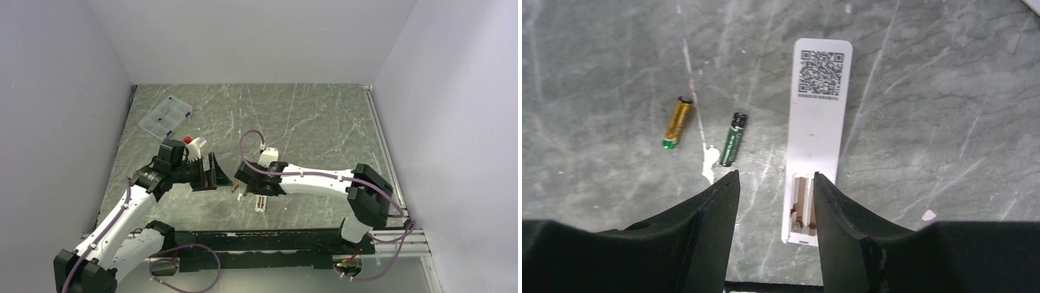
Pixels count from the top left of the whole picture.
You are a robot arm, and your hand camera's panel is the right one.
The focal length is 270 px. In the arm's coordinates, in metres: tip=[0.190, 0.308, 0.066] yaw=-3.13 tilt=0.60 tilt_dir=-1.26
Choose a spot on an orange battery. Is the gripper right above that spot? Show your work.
Orange battery: pixel (676, 122)
Where the gripper would land: (787, 157)
Gap right in the image ~ -0.088 m
Gap up in the image ~ 0.019 m
Image right, in the arm's axes = (cos(yaw), sin(yaw)) = (cos(-3.13), sin(-3.13)) = (-1.000, -0.012)
Image up, in the arm's axes = (-sin(yaw), cos(yaw)) = (0.012, -1.000)
Move = gap right * image right + gap up * image up = -0.088 * (-1.000, -0.012) + 0.019 * (0.012, -1.000) = (0.088, -0.018) m
Goal = tip + move = (0.190, 0.308) + (0.088, -0.018) = (0.278, 0.290) m
Distance to move = sqrt(0.088**2 + (-0.018)**2) = 0.090 m
Lined up (within 0.02 m)? 0.090 >= 0.02, so no
